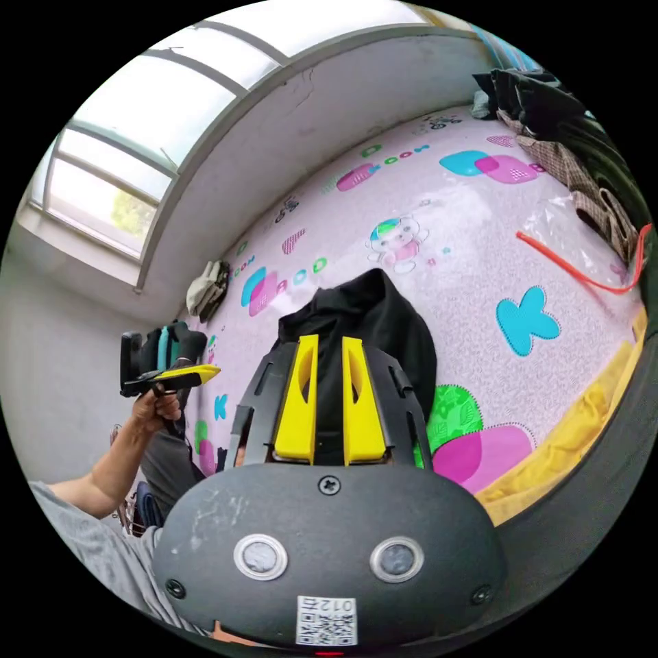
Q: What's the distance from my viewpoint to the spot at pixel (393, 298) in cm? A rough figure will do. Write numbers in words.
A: twenty-three centimetres
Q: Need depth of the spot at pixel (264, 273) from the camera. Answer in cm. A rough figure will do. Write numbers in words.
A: fifty-nine centimetres
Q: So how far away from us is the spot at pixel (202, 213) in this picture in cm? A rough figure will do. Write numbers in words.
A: seventy-eight centimetres
